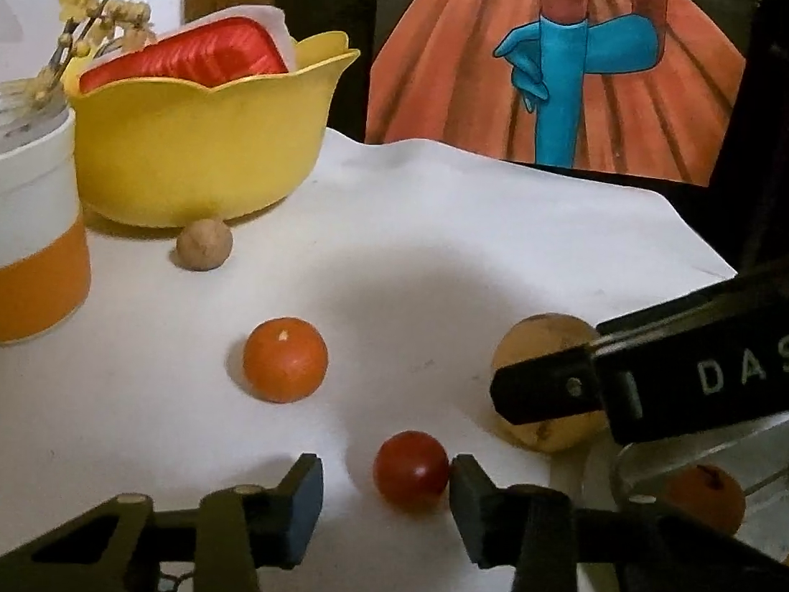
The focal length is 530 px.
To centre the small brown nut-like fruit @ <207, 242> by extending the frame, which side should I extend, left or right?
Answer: left
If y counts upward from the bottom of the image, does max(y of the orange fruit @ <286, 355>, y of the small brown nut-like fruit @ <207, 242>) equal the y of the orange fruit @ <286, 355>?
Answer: no
